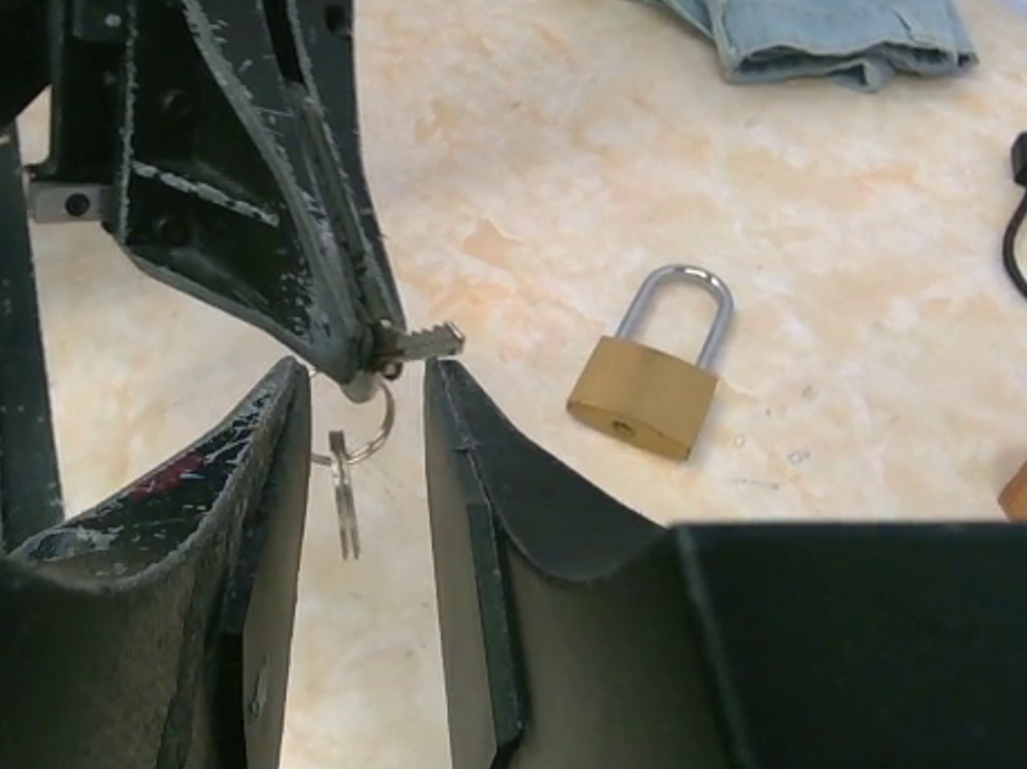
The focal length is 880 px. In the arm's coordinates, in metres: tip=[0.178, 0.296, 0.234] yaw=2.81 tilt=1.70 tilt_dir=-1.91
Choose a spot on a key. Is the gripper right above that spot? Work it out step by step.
Key: pixel (432, 338)
Where the gripper would land: below the image
Error right in the image ≈ 0.011 m
Error up in the image ≈ 0.010 m
Image right, in the arm's axes = (cos(yaw), sin(yaw)) = (cos(2.81), sin(2.81)) = (-0.946, 0.326)
Image up, in the arm's axes = (-sin(yaw), cos(yaw)) = (-0.326, -0.946)
Move = error right × image right + error up × image up = 0.011 × (-0.946, 0.326) + 0.010 × (-0.326, -0.946) = (-0.014, -0.006) m
Target = tip + move = (0.178, 0.296) + (-0.014, -0.006) = (0.164, 0.290) m
Distance to move = √((-0.014)² + (-0.006)²) = 0.015 m
Lined up (within 0.02 m)? 0.015 < 0.02, so yes
